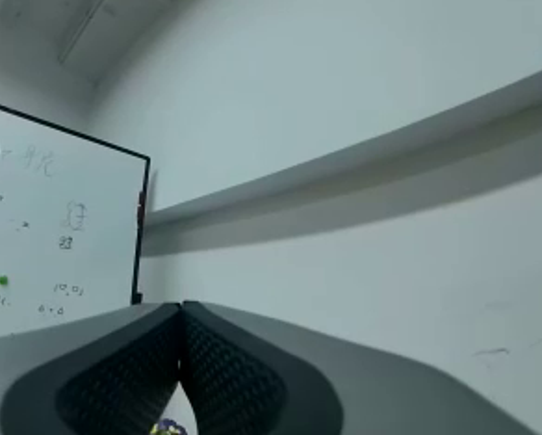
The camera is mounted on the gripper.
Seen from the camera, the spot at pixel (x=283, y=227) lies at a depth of 36.0 inches.
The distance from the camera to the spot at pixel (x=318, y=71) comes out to 29.5 inches.
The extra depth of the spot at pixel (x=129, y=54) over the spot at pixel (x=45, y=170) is 42.7 inches.
